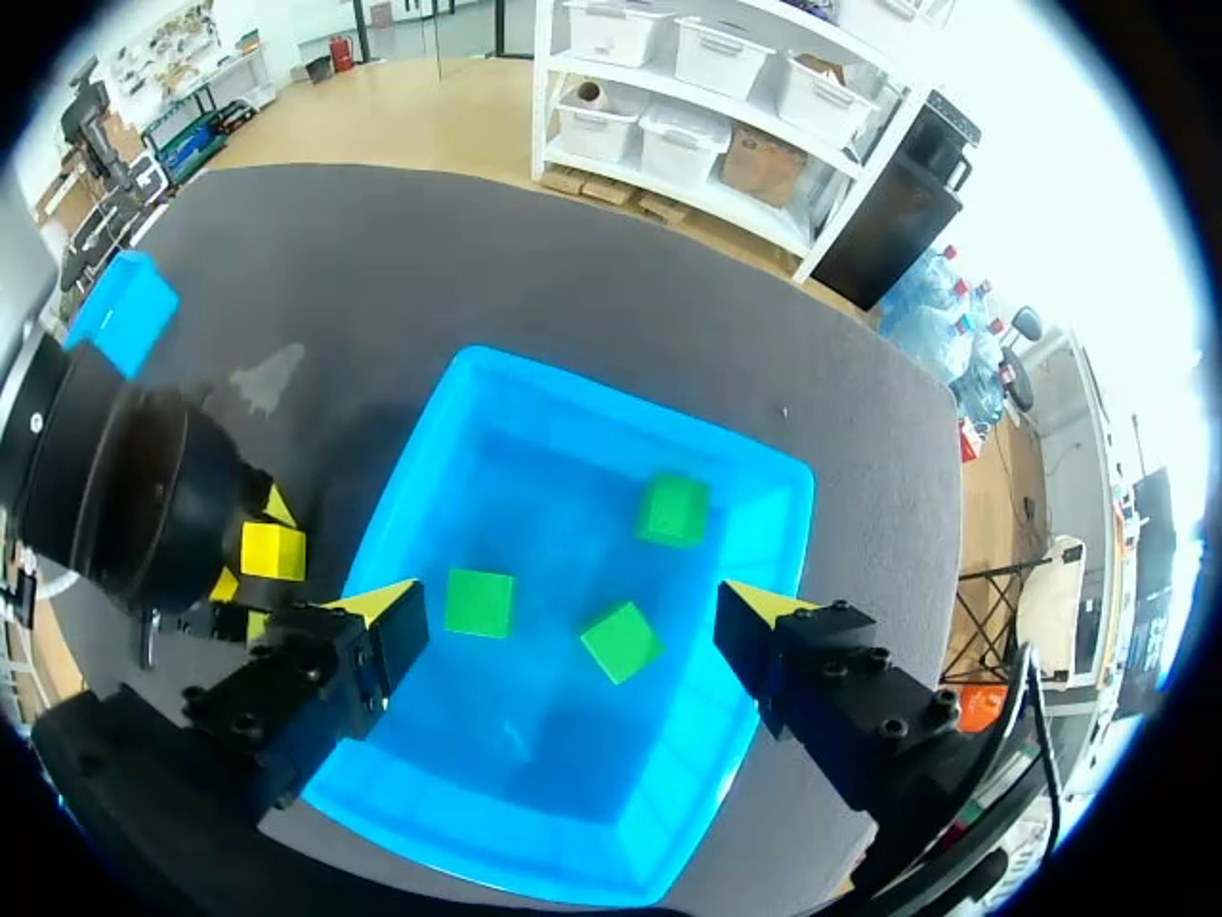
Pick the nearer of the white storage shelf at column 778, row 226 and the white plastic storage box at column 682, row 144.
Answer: the white plastic storage box
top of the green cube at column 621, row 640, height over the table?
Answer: 3.9 cm
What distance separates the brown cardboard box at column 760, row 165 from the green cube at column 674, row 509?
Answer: 144.3 cm
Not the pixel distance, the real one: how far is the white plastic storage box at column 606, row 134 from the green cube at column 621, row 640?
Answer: 145.8 cm
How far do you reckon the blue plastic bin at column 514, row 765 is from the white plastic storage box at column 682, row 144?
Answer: 144.9 cm
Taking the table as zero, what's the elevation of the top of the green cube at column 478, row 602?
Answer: 4.1 cm
